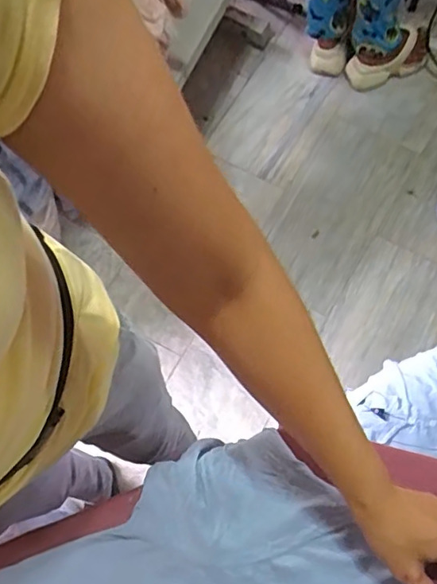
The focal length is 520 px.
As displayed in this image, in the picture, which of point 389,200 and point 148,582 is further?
point 389,200

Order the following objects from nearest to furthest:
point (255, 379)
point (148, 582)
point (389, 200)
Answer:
1. point (255, 379)
2. point (148, 582)
3. point (389, 200)

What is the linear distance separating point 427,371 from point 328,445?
0.508 metres

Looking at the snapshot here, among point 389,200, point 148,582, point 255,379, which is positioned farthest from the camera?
point 389,200

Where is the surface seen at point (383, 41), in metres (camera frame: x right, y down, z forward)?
(0.487, -0.677, 1.620)

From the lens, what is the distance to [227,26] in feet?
6.052

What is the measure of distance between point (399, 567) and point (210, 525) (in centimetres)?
18.7

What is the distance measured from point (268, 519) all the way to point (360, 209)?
1.218m

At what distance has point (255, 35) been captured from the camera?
182.0cm

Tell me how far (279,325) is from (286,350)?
2.0 cm

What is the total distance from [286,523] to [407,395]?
39.5cm

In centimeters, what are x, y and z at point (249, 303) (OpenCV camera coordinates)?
(2.4, 1.2, 36.2)

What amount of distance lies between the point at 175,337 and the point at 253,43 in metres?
0.994

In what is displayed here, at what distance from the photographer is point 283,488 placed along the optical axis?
484 mm

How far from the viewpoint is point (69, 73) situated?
247mm

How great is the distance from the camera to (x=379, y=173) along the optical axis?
152.5cm

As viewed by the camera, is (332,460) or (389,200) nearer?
(332,460)

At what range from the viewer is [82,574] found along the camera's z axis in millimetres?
483

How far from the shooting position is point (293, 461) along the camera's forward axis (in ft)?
1.617

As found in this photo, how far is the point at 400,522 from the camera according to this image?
0.384m

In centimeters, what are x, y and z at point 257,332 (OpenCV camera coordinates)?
(3.0, 3.2, 36.6)

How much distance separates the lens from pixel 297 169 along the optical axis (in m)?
1.709
